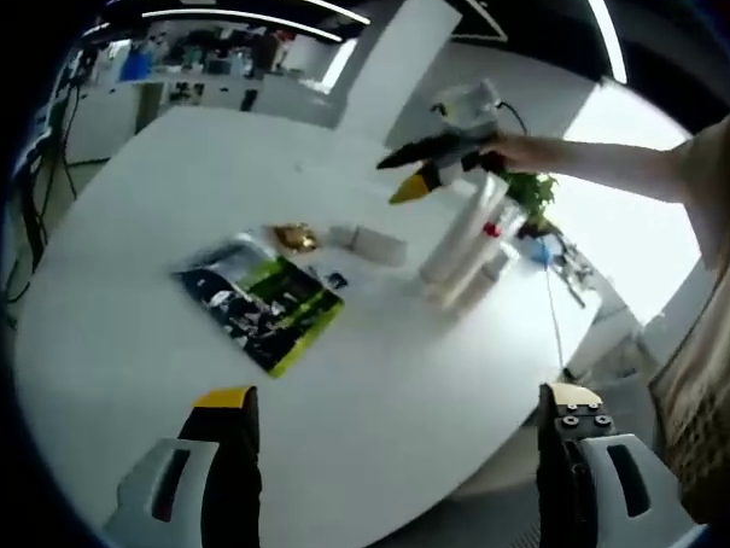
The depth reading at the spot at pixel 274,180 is 42.9 cm.
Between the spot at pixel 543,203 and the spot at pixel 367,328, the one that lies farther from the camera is the spot at pixel 543,203.
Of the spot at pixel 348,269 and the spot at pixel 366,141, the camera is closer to the spot at pixel 348,269.
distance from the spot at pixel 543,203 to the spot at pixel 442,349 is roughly 96.3 cm
